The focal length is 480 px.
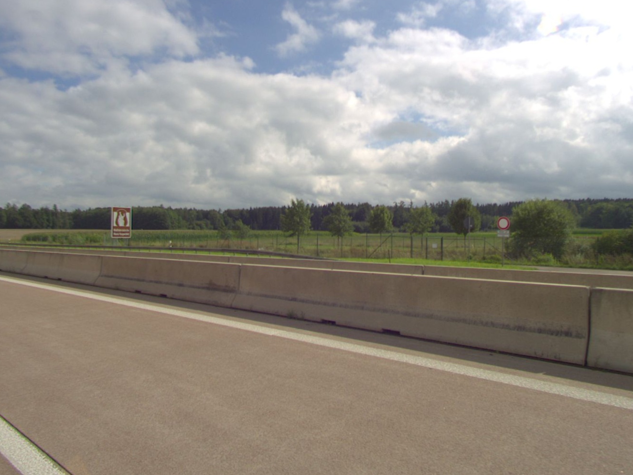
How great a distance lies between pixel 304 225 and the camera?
74.5 metres

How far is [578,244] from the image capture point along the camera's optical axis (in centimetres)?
5947

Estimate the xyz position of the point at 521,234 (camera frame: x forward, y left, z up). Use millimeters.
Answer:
(63381, -27383, 421)

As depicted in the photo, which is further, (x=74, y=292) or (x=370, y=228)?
(x=370, y=228)

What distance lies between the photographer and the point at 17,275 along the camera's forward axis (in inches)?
672

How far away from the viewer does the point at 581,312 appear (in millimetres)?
5199

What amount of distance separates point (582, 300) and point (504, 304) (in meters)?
0.86

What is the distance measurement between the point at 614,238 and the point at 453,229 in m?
20.0

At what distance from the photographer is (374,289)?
6990 millimetres

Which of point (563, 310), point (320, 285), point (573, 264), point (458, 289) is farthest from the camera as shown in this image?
point (573, 264)

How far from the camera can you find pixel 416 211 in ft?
229

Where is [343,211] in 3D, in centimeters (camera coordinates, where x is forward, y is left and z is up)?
(7296, -424, 381)

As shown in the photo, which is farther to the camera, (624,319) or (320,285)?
(320,285)

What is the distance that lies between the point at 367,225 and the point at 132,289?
61355mm

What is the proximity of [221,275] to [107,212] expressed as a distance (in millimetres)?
52541

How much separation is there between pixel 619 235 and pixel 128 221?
6063cm

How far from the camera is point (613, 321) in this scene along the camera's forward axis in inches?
196

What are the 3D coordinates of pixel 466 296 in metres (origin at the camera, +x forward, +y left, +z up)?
(6.05, -1.90, -0.72)

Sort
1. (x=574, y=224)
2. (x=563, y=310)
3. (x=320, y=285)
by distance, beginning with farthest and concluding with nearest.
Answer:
(x=574, y=224) → (x=320, y=285) → (x=563, y=310)

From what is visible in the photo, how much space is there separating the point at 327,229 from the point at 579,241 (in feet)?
114

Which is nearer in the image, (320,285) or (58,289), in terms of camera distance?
(320,285)

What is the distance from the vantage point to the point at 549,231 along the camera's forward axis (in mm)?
61426

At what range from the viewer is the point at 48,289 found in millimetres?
12712
